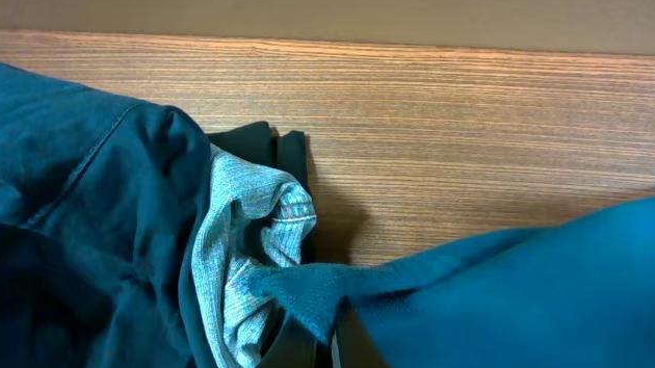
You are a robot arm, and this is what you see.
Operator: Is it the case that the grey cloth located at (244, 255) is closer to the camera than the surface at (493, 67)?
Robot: yep
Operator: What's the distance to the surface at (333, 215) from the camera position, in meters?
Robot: about 0.259 meters
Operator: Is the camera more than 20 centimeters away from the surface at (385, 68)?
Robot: yep
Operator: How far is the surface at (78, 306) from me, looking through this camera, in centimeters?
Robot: about 16.9 centimeters
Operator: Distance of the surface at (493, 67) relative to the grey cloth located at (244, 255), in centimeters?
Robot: about 24.3 centimeters
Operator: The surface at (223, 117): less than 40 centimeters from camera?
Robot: yep
